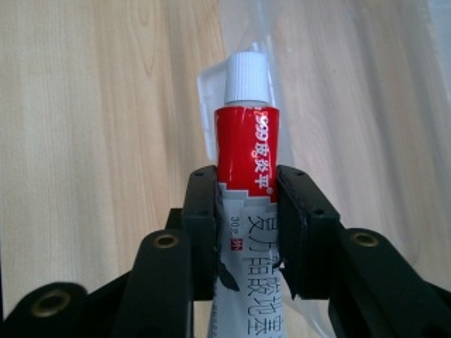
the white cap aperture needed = 1.2cm.
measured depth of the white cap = 9.4cm.
